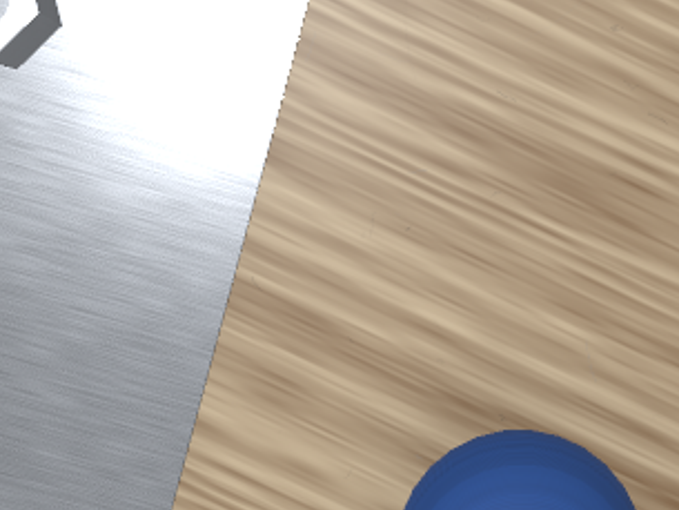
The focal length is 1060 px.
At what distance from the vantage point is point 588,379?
30.4cm

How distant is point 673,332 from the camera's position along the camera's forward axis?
0.987 ft

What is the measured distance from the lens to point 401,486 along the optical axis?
31.2 centimetres

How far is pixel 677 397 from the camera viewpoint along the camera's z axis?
0.987 feet

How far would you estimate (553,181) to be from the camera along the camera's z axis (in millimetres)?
305
